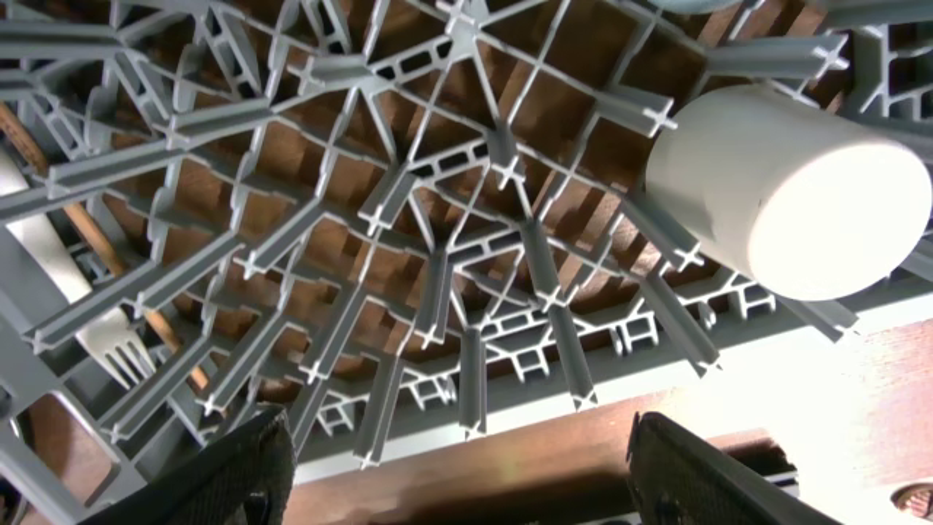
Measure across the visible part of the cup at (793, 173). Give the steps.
True span ~ 6.4 cm
Endpoints: (747, 278), (822, 111)
Apparent span = sqrt((822 - 747)**2 + (278 - 111)**2) = 183 px
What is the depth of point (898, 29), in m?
0.221
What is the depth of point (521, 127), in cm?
24.7
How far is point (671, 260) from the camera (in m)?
0.182
